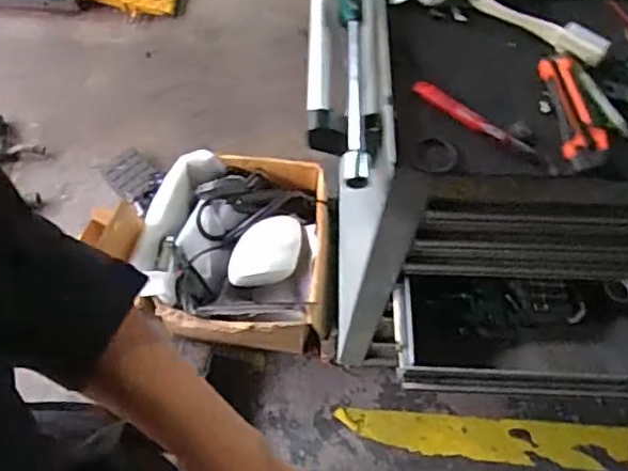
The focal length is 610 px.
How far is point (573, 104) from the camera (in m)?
0.644
